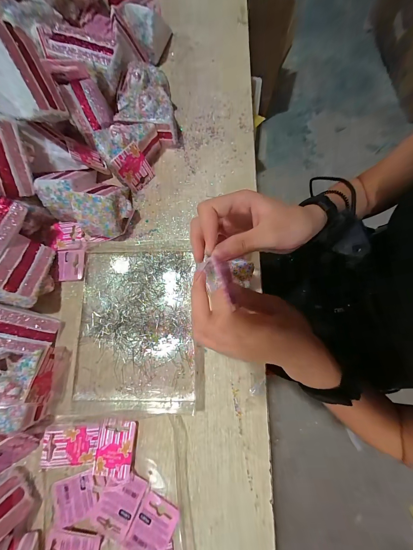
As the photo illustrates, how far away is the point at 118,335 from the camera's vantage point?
30.3 cm

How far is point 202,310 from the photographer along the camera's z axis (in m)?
0.19

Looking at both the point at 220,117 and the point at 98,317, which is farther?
the point at 220,117

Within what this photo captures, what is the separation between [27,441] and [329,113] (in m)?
1.67

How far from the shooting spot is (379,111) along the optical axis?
1.16 meters

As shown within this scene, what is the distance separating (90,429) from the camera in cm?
27.5

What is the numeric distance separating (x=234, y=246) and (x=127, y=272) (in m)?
0.19

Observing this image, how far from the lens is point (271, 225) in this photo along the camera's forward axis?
0.21 m

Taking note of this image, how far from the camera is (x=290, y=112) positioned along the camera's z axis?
121.8 centimetres

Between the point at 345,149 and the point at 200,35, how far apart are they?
1050mm

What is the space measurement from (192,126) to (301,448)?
1.15 m

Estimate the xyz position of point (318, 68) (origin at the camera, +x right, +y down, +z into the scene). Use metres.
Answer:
(0.600, -1.110, 1.206)

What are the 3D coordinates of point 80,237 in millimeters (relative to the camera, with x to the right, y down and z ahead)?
(-187, -55, 334)

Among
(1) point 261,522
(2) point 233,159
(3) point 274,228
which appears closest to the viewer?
(3) point 274,228

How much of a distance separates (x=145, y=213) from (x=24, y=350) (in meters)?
0.24

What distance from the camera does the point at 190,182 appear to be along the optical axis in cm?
35.5

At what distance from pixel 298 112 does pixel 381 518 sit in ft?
6.08

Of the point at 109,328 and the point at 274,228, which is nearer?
the point at 274,228

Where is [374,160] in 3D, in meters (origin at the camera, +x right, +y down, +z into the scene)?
(0.834, -0.568, 1.112)

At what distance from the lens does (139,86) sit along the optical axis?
1.075 ft

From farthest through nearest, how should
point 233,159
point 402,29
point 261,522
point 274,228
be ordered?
1. point 402,29
2. point 233,159
3. point 261,522
4. point 274,228

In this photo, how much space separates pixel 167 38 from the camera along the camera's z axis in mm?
396
